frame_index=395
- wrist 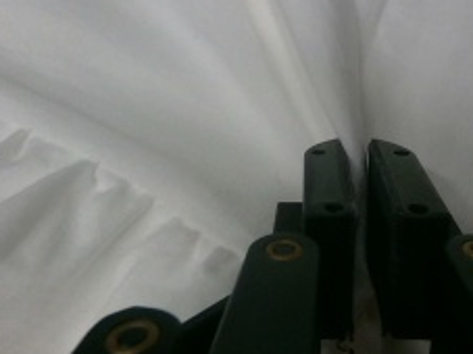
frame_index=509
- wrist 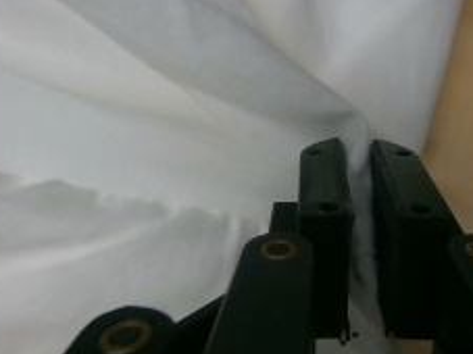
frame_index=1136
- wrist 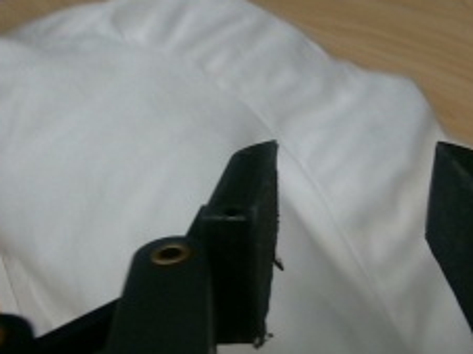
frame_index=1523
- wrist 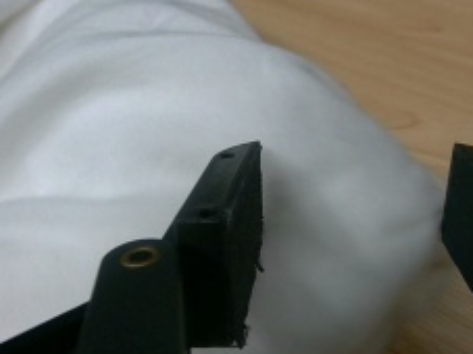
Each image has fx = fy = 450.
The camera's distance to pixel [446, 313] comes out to 15.4 centimetres.
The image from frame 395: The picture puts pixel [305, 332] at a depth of 5.7 centimetres.
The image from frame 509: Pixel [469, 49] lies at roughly 14.0 centimetres from the camera.
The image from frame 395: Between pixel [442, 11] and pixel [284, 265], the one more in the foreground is pixel [284, 265].
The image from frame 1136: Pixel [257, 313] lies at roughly 7.7 centimetres from the camera.
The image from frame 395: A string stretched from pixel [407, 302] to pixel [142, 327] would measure 4.2 centimetres.
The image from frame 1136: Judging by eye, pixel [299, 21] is 43.2 centimetres from the camera.
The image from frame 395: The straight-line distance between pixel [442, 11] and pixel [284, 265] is 12.3 centimetres.
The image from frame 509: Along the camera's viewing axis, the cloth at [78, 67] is 16.5 centimetres out.
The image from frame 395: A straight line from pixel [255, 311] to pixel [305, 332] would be 0.8 centimetres long.
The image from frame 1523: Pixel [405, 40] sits 22.9 centimetres from the camera.
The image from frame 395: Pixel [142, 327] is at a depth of 6.5 centimetres.
